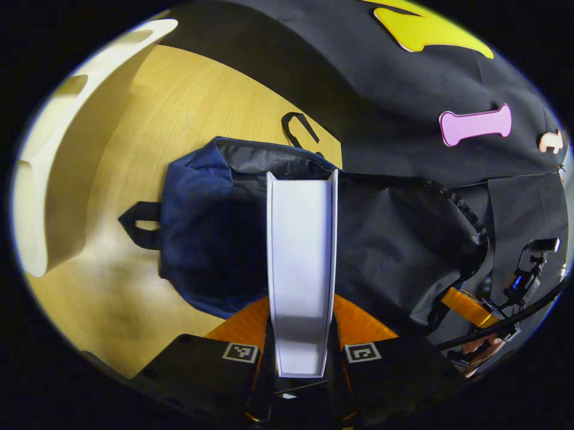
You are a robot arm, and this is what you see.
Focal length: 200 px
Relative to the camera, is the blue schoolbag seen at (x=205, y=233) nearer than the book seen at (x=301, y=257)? No
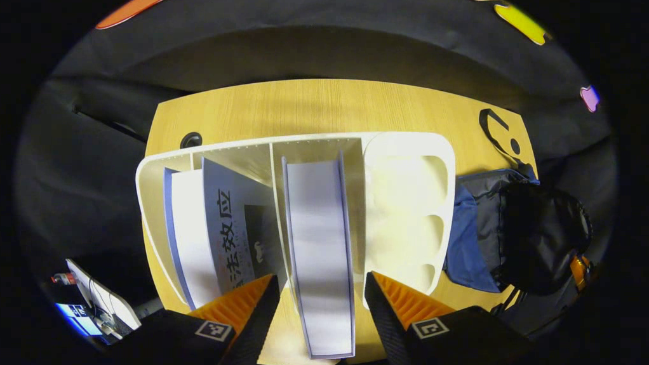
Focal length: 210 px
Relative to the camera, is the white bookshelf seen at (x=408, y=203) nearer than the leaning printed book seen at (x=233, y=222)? No
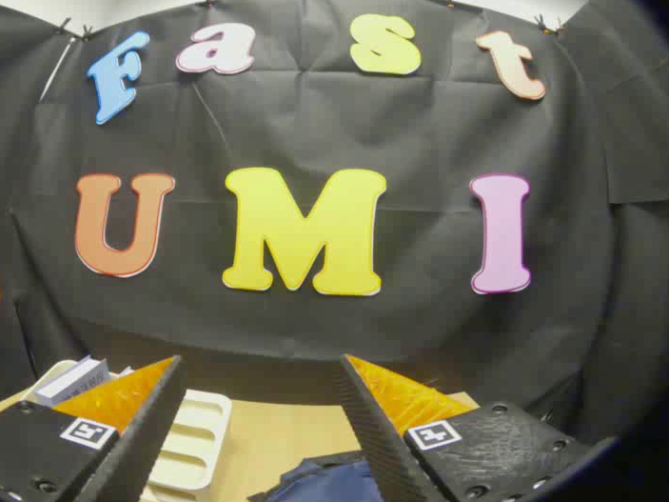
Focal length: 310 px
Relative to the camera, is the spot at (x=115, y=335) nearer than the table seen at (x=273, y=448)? No
